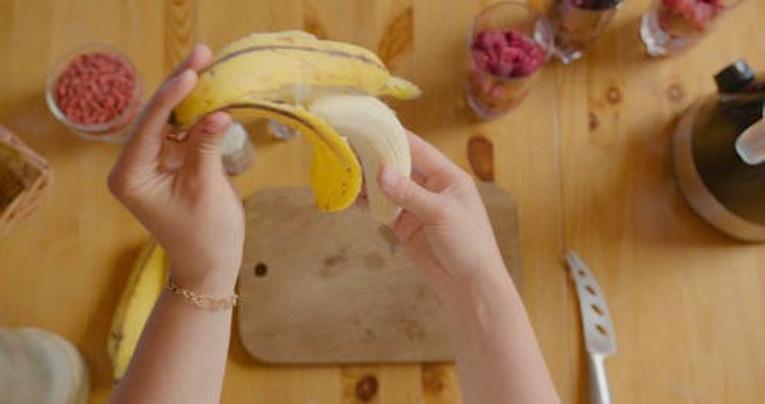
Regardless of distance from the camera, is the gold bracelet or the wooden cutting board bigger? the wooden cutting board
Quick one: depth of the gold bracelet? around 67.7 cm
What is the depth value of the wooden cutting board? around 86.1 cm
